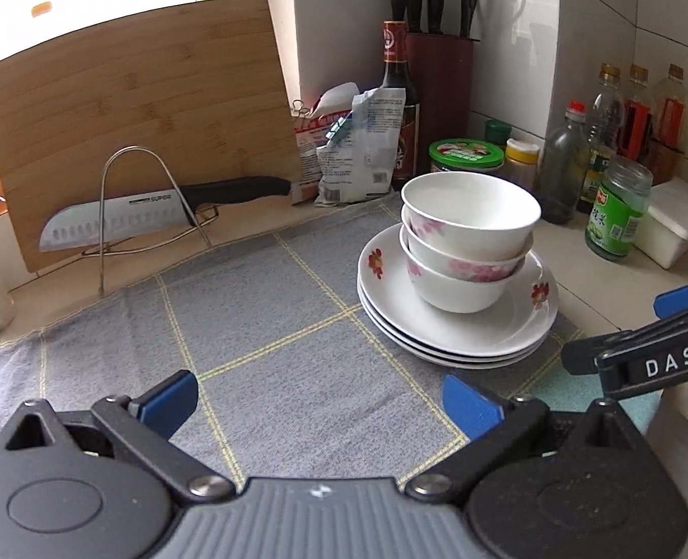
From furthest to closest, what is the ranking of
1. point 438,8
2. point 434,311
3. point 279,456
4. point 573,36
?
point 438,8
point 573,36
point 434,311
point 279,456

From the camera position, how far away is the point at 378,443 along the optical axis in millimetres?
237

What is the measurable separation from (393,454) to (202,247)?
1.030 ft

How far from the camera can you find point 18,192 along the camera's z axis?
276 mm

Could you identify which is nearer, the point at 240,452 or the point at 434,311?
the point at 240,452

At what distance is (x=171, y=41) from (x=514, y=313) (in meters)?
0.445

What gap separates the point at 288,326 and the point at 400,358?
99 mm

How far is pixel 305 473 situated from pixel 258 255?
0.251 meters

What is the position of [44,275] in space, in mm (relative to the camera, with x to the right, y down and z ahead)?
(-392, -7, 388)

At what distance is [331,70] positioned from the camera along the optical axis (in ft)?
1.613

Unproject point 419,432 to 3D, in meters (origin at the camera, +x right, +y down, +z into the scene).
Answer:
(0.053, 0.104, 0.244)

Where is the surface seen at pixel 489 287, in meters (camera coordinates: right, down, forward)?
(0.112, 0.006, 0.278)

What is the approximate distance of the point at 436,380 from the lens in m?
0.279

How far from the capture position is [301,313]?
337 mm

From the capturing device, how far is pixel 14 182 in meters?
0.272

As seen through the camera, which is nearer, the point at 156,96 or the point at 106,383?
the point at 106,383

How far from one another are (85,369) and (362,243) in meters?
0.316

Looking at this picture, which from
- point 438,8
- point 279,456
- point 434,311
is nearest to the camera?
point 279,456

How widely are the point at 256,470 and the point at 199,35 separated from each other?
1.403 ft

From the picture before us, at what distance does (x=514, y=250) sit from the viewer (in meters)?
0.261

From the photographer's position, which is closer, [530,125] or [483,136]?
[530,125]

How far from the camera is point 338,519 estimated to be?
48 millimetres

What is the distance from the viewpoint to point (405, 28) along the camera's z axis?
413 mm
